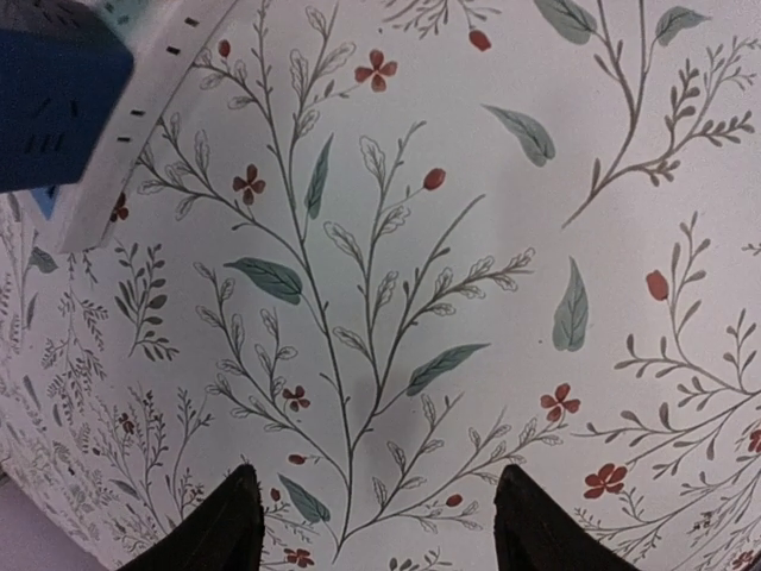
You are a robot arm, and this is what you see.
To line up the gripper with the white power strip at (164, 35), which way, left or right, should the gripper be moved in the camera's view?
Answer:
left
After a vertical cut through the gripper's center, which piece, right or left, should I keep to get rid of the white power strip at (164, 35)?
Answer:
right
